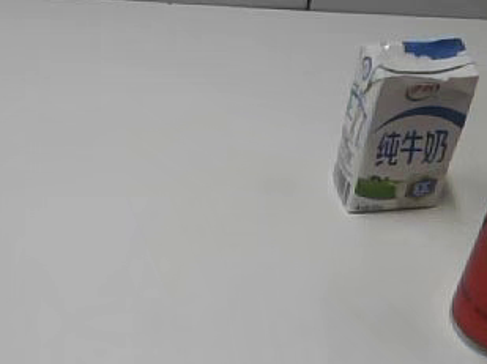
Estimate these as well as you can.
**Estimate the carton at (x=404, y=130)'s real width, not how big it looks in the image. [millimetres]**
68

**The carton at (x=404, y=130) is how far from the camera? [millimetres]**
457

**Work out how long the carton at (x=404, y=130) is. [millimetres]**
107

